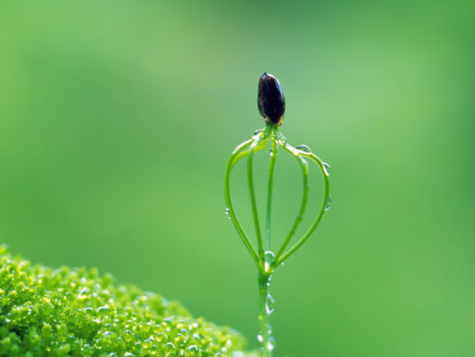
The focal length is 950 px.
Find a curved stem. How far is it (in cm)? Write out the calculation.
Pixel: (227, 192)
Edges: (236, 147), (257, 263)
Apparent size = √((257 - 236)² + (263 - 147)²) = 118 px
True size ≈ 1.2 cm
Distance = focal length · true size / apparent size = 950 · 1.2 / 118 = 9.7 cm
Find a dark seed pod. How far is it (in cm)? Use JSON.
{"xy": [271, 99], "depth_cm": 9.7}
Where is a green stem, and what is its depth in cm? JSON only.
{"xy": [266, 335], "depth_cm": 9.8}
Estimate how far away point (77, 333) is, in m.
0.104
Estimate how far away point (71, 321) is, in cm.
10.4
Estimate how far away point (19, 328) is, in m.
0.102
